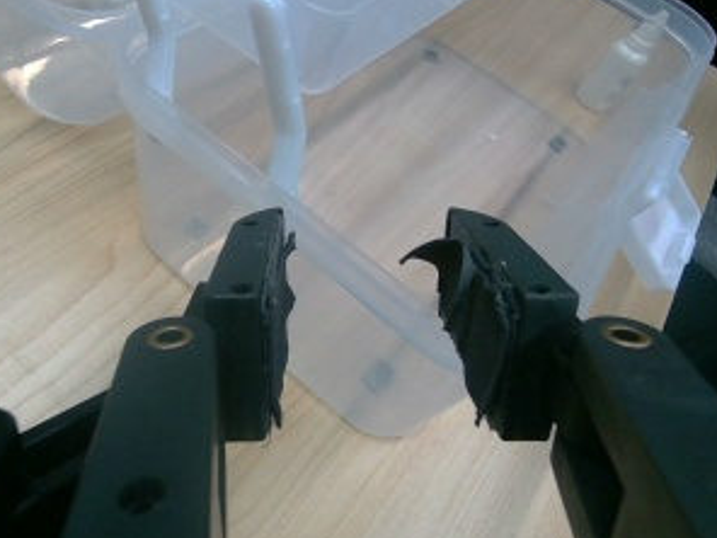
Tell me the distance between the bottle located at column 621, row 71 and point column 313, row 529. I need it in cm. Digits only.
35.4
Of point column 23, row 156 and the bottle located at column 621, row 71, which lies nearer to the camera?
point column 23, row 156
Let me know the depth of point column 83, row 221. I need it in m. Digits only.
0.252
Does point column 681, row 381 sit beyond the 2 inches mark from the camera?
yes
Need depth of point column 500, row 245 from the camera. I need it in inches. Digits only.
3.9
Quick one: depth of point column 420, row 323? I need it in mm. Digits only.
156
